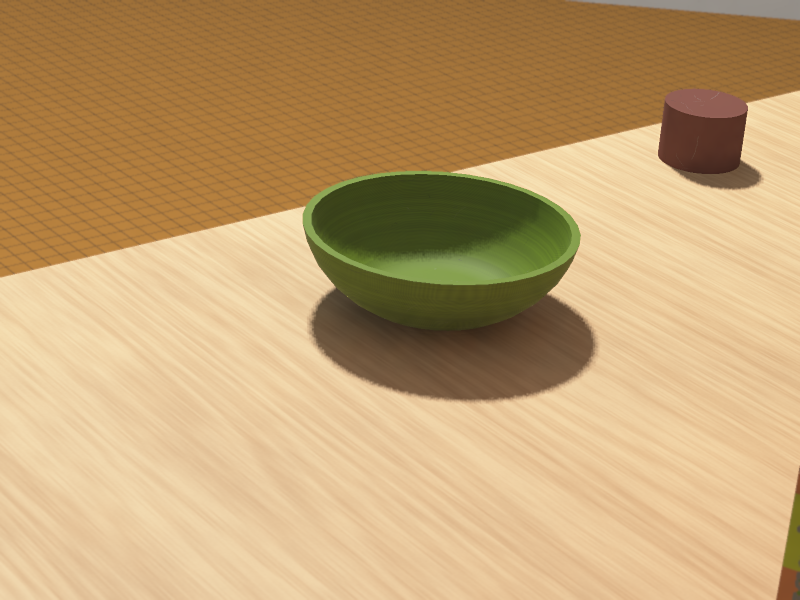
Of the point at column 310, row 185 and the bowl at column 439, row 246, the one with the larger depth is the point at column 310, row 185.
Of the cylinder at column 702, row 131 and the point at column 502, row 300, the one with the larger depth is the cylinder at column 702, row 131.
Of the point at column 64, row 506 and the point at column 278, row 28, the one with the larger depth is the point at column 278, row 28.
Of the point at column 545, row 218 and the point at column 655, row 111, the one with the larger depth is the point at column 655, row 111.
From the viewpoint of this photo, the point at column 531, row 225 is 71.0 cm away.
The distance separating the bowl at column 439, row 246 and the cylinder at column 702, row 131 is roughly 15.0 cm.
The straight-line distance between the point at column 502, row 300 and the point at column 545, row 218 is 6.4 cm.
